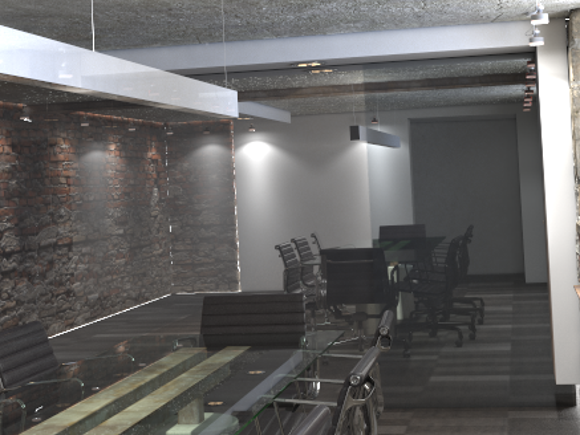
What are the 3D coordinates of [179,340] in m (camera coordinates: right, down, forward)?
(-0.46, 0.51, 4.92)

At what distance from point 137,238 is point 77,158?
62 centimetres

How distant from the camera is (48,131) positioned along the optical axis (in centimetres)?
727

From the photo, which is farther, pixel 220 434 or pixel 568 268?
pixel 568 268

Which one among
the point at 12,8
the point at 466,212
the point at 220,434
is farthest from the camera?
the point at 466,212

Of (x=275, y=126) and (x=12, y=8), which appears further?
(x=275, y=126)

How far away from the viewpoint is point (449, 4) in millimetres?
5580

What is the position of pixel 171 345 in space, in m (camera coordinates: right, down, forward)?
(-0.47, 0.51, 4.77)

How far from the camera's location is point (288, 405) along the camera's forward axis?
15.8 ft

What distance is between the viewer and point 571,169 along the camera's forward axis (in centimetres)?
628

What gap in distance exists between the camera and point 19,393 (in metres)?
3.81

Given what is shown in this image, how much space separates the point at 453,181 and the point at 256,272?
1.29 metres

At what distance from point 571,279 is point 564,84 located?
104 centimetres

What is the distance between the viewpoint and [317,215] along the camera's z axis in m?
6.97

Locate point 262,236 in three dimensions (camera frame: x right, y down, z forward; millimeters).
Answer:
(-166, 112, 7036)

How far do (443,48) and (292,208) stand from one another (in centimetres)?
135

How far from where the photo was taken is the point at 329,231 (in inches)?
274

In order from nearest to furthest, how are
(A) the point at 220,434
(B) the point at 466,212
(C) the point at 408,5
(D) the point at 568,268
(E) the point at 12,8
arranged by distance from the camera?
(A) the point at 220,434 → (E) the point at 12,8 → (C) the point at 408,5 → (D) the point at 568,268 → (B) the point at 466,212

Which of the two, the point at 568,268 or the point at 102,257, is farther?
the point at 102,257

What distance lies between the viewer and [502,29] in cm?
632

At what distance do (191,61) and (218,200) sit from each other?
35.6 inches

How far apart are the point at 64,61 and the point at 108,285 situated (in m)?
4.26

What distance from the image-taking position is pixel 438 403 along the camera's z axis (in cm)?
685
